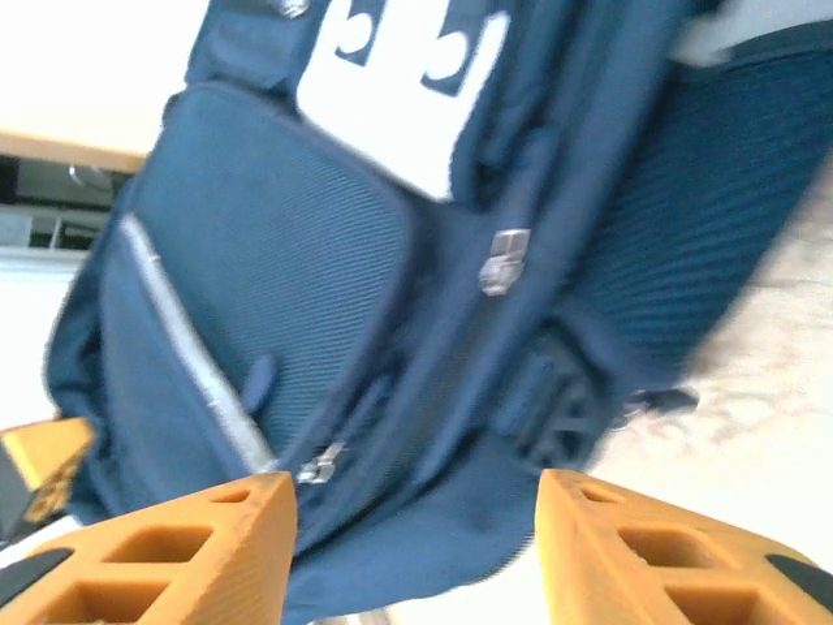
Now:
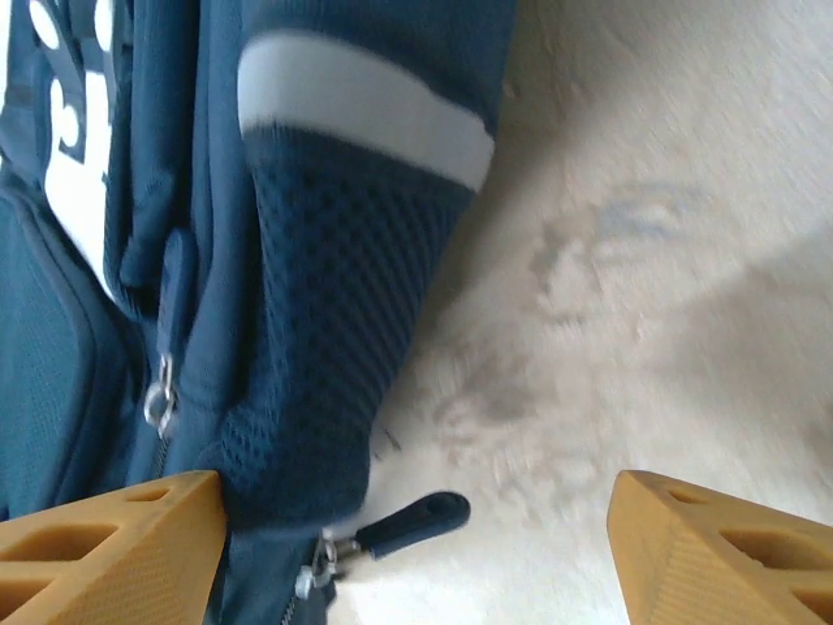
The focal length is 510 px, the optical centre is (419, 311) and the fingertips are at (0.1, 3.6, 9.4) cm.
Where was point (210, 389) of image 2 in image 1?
[561, 258]
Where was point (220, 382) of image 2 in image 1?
[573, 252]
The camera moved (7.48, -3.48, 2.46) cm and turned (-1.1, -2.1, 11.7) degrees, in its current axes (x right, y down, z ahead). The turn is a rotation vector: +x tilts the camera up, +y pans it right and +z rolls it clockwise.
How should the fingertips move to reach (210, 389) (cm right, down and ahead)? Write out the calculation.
Match in image 1: (561, 258)
Lens distortion: small
Corrected for the turn = (561, 258) rotated by (1.1, 2.1, -11.7) degrees = (567, 218)
Shift in x = 567 − 210 = 357 px
Pixels from centre = 567 − 419 = 148 px
Depth = (focal length × move right − pixels from centre × move ahead) / shift = (510 × 7.48 − 148 × 2.46) / 357 = (3814.8 − 364.08) / 357 = 3450.72 / 357 = 9.7 cm
Right of the camera = (x − centre x) × depth / focal length = (210 − 419) × 9.7 / 510 = -4.0 cm
Down from the camera = (y − centre y) × depth / focal length = (389 − 311) × 9.7 / 510 = 1.5 cm
From the fingertips = (right, down, depth) − fingertips = (-4.0, 1.5, 9.7) − (0.1, 3.6, 9.4) = (-4.1, -2.1, 0.3) cm
Between the fingers? maybe
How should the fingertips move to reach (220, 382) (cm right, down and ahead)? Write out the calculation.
Match in image 1: (573, 252)
Lens distortion: small
Corrected for the turn = (573, 252) rotated by (1.1, 2.1, -11.7) degrees = (578, 209)
Shift in x = 578 − 220 = 358 px
Pixels from centre = 578 − 419 = 159 px
Depth = (focal length × move right − pixels from centre × move ahead) / shift = (510 × 7.48 − 159 × 2.46) / 358 = (3814.8 − 391.14) / 358 = 3423.66 / 358 = 9.6 cm
Right of the camera = (x − centre x) × depth / focal length = (220 − 419) × 9.6 / 510 = -3.7 cm
Down from the camera = (y − centre y) × depth / focal length = (382 − 311) × 9.6 / 510 = 1.3 cm
From the fingertips = (right, down, depth) − fingertips = (-3.7, 1.3, 9.6) − (0.1, 3.6, 9.4) = (-3.8, -2.3, 0.2) cm
Between the fingers? no
